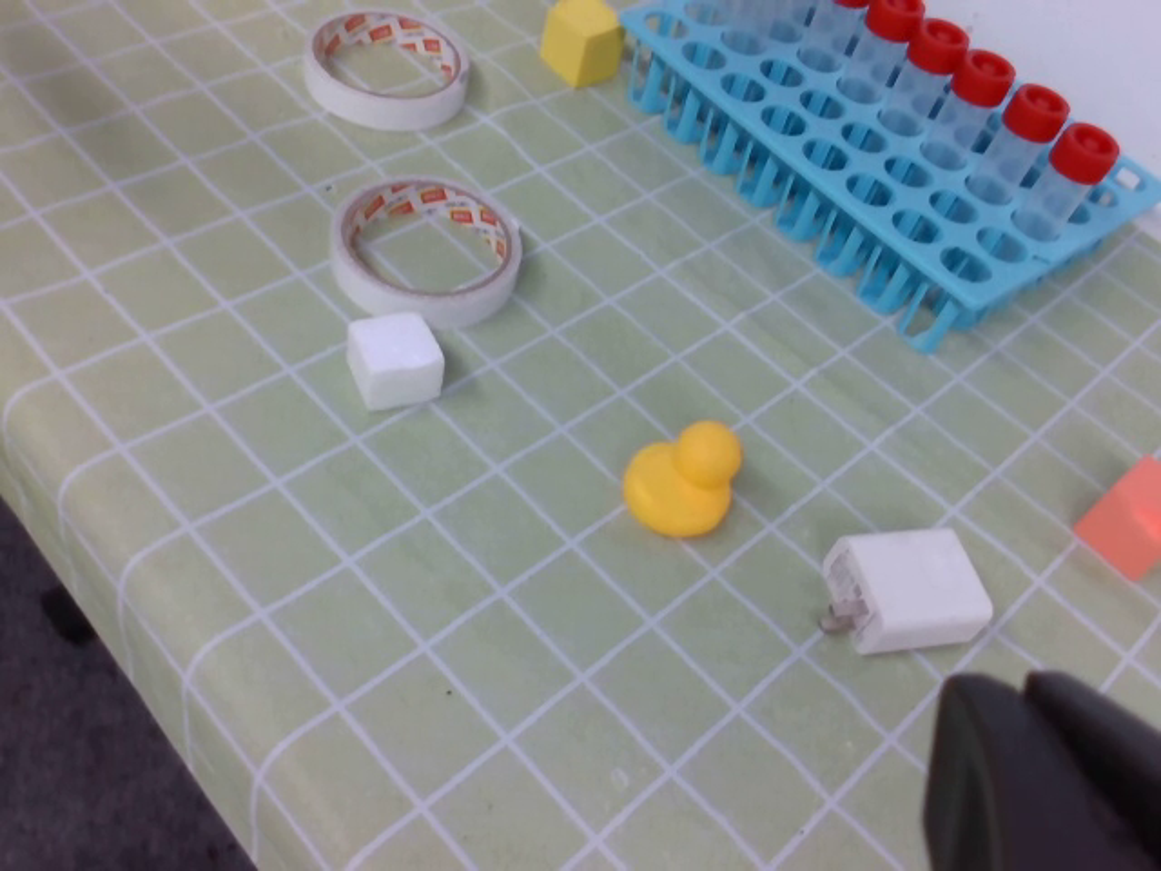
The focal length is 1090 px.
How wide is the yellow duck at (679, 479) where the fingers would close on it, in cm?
5.2 centimeters wide.
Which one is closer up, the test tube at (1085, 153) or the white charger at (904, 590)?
It's the white charger.
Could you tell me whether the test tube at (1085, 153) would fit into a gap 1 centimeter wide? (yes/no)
no
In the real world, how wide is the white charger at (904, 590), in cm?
I'd say 6.1 centimeters.
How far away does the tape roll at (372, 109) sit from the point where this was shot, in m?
The depth is 0.602 meters.
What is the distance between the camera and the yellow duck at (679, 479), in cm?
Roughly 46.4 centimeters from the viewpoint.
